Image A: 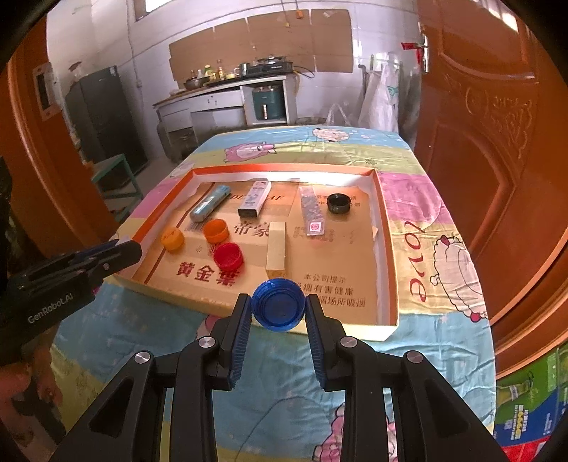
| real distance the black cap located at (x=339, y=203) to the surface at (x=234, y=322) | 22.0 cm |
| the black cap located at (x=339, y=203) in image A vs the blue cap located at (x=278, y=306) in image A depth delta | 14.3 cm |
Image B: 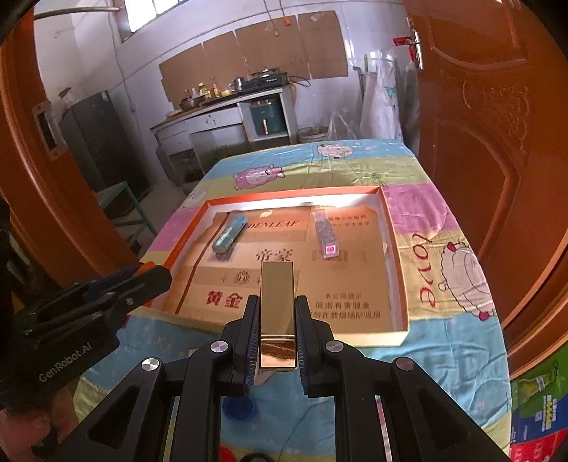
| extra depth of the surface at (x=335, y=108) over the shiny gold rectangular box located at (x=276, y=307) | 165.9 cm |
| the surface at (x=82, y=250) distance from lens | 25.2 cm |
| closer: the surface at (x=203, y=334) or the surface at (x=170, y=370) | The surface at (x=170, y=370) |
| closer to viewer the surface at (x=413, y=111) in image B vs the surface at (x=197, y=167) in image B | The surface at (x=413, y=111) in image B |
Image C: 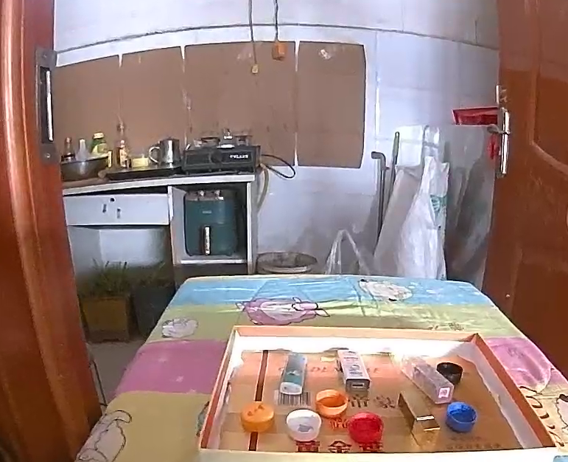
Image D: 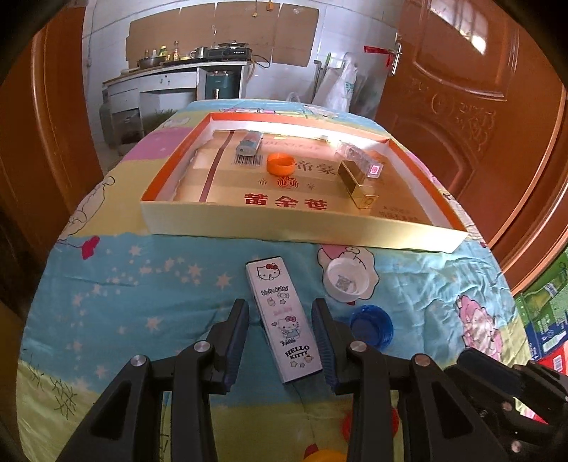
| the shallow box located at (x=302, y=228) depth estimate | 15.3 cm |
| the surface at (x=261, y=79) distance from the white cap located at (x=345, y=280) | 202.7 cm |
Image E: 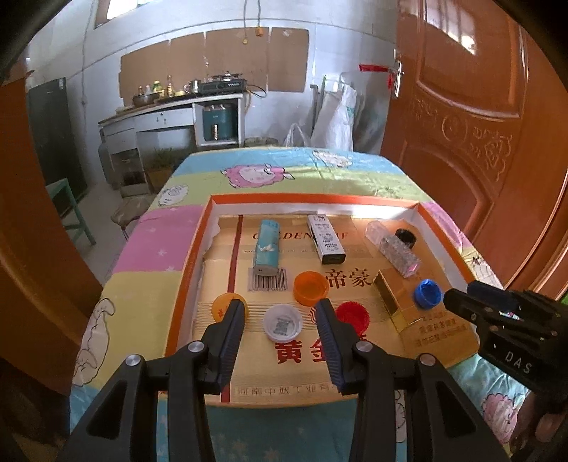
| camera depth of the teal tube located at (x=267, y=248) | 21.2 cm |
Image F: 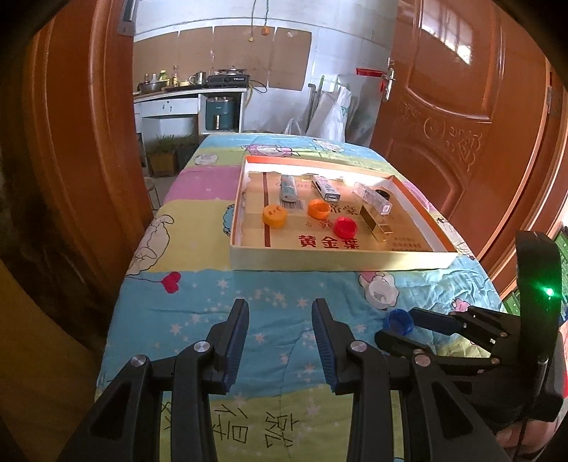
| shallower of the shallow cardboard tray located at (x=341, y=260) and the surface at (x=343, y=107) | The shallow cardboard tray located at (x=341, y=260) |
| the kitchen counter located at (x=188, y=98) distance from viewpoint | 119.9 cm |
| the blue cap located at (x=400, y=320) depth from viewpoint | 18.4 cm |
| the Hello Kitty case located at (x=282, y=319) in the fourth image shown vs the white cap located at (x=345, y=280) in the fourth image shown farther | The white cap |
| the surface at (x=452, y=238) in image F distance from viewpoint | 32.0 cm |
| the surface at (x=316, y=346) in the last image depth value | 16.7 cm |
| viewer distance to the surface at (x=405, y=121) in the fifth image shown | 68.6 cm |
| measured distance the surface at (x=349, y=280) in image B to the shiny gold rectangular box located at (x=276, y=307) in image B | 15.2 cm |
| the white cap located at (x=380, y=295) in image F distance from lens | 19.9 cm |
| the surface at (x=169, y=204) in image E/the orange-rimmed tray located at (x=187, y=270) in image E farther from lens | The surface at (x=169, y=204) in image E |
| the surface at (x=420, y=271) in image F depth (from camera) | 24.2 cm |
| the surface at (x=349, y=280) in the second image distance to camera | 24.4 cm |
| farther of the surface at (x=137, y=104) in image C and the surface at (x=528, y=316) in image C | The surface at (x=137, y=104) in image C |
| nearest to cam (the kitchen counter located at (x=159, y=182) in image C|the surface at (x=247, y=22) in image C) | The kitchen counter located at (x=159, y=182) in image C |
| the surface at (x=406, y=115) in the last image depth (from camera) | 70.7 cm |
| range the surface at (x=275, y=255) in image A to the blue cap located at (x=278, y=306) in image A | 8.6 cm |
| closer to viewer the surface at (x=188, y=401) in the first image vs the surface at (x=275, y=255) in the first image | The surface at (x=188, y=401) in the first image |
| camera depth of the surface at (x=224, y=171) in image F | 36.9 cm |
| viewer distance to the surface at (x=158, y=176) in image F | 161.8 cm |
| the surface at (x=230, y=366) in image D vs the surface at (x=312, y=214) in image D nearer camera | The surface at (x=230, y=366) in image D |
